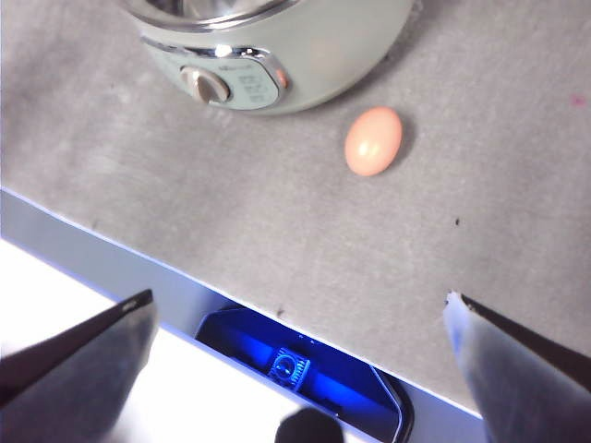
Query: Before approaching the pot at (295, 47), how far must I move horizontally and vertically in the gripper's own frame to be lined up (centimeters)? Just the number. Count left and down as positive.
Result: [0.4, -8.0]
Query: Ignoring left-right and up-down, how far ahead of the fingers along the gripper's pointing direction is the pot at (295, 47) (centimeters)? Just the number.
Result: 19.9
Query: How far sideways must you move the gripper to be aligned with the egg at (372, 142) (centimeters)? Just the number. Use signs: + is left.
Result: -5.6
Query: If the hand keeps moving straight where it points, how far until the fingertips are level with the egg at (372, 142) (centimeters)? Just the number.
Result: 21.4
